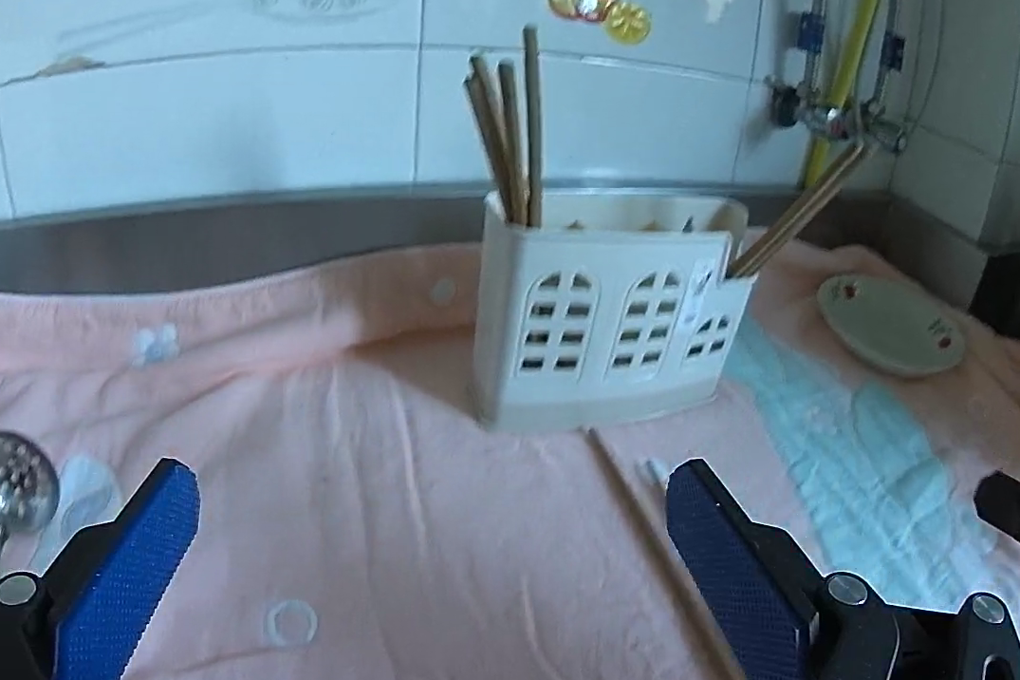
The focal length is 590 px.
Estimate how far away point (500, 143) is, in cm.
27.4
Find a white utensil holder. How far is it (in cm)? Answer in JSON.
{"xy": [613, 306], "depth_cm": 33.8}
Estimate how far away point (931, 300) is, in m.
0.496
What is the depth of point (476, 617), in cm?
25.3
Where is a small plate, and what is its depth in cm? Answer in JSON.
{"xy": [887, 323], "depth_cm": 49.5}
